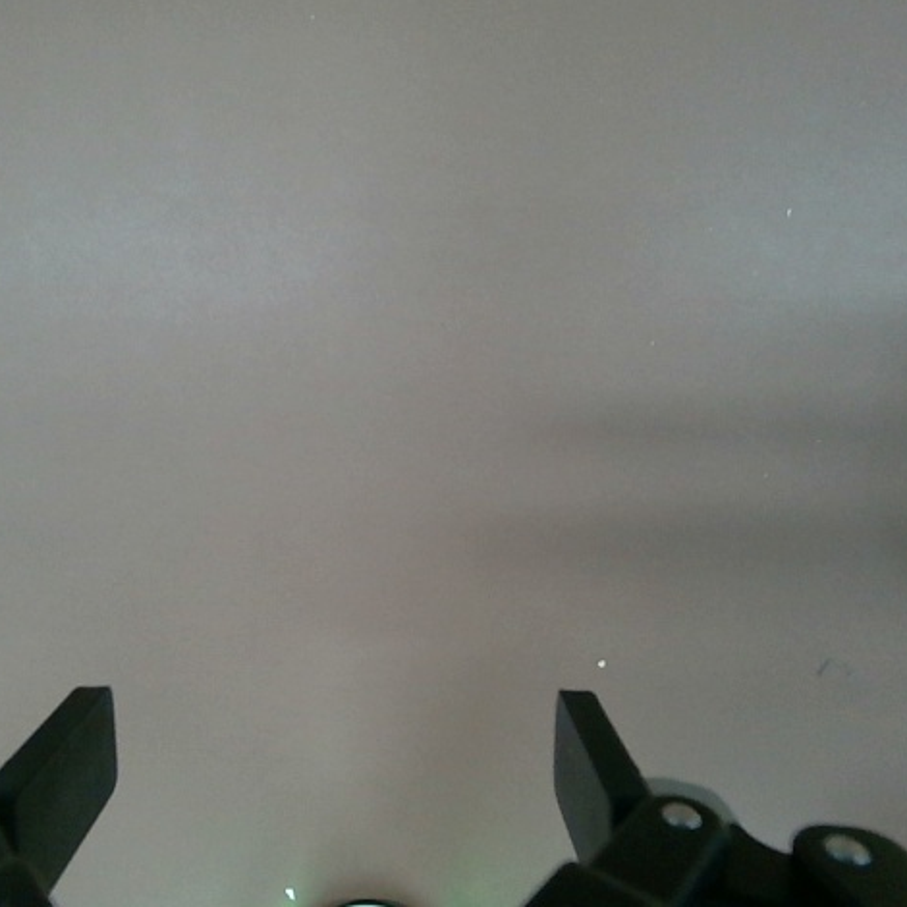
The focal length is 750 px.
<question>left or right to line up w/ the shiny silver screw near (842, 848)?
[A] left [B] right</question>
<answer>[B] right</answer>
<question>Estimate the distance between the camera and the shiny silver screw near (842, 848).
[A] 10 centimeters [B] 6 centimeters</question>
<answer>[A] 10 centimeters</answer>
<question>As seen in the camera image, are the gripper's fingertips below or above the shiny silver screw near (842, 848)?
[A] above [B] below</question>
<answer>[A] above</answer>
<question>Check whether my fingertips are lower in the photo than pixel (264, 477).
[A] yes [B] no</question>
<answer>[A] yes</answer>
